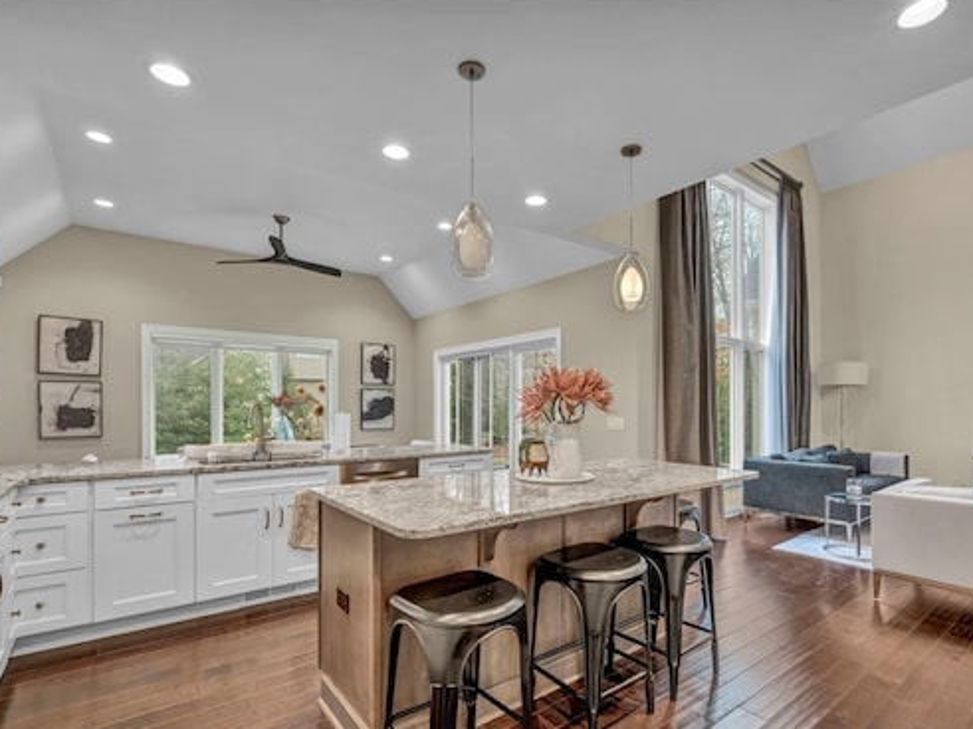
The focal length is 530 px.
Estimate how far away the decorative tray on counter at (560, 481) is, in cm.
246.5
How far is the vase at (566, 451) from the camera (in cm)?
244.5
